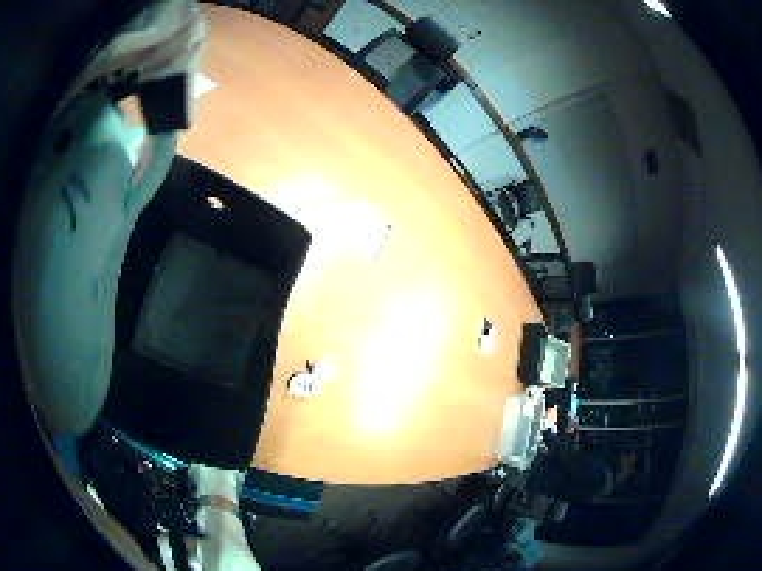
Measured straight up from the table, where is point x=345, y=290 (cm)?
0.0 centimetres
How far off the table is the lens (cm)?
52.0 centimetres
